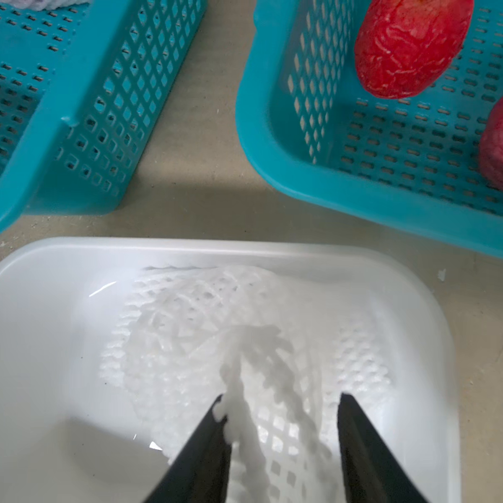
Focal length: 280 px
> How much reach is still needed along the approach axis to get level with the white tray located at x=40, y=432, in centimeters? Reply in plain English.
The white tray is 4.5 centimetres ahead.
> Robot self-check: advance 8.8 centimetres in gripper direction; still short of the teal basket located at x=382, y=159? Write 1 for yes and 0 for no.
1
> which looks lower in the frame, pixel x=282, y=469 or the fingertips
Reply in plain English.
In the frame, pixel x=282, y=469 appears lower than the fingertips.
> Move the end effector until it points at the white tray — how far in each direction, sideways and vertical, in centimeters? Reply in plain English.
Shift 15.0 centimetres left and 8.3 centimetres down.
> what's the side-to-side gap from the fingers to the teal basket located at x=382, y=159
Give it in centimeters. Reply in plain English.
It's 7.2 centimetres right.
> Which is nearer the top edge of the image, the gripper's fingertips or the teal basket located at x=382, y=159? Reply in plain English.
The teal basket located at x=382, y=159 is closer to the top edge than the gripper's fingertips.
